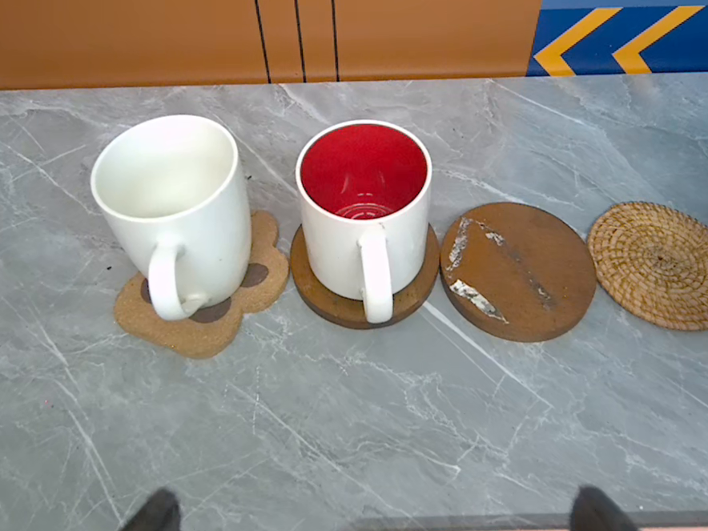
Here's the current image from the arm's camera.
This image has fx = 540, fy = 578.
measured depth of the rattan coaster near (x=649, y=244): 40 cm
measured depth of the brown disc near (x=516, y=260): 39 cm
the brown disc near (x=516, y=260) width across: 11 cm
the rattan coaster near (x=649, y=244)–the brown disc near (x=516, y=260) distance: 11 cm
